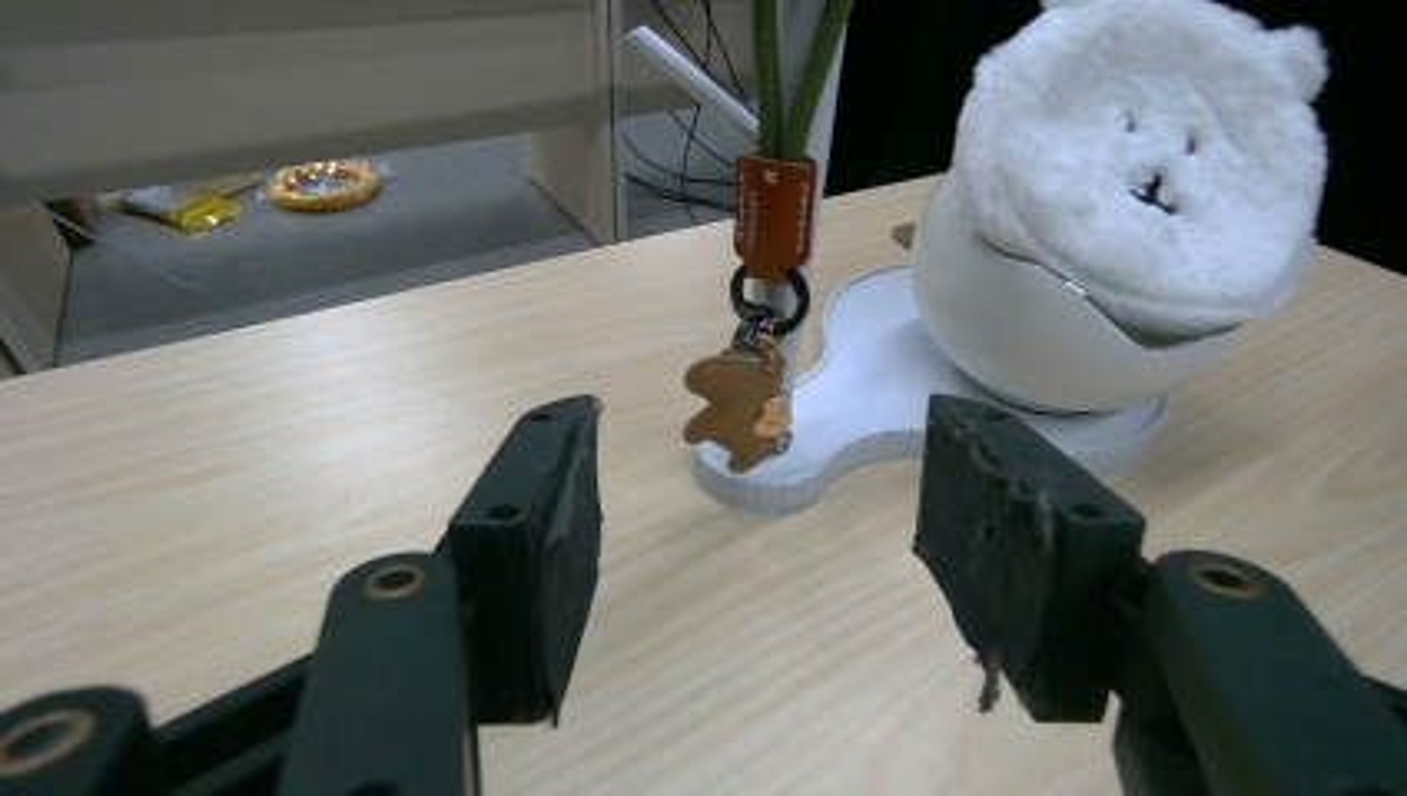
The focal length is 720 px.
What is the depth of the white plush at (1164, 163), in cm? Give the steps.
Physical span ≈ 14.3 cm
Endpoints: (961, 127), (1320, 192)
Span in the image = √((1320 - 961)² + (192 - 127)²) = 365 px
Distance from the camera = focal length × physical span / span in the image = 720 × 14.3 / 365 = 28.2 cm
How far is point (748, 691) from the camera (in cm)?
22.7
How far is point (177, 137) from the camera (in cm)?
122.8
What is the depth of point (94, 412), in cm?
31.5
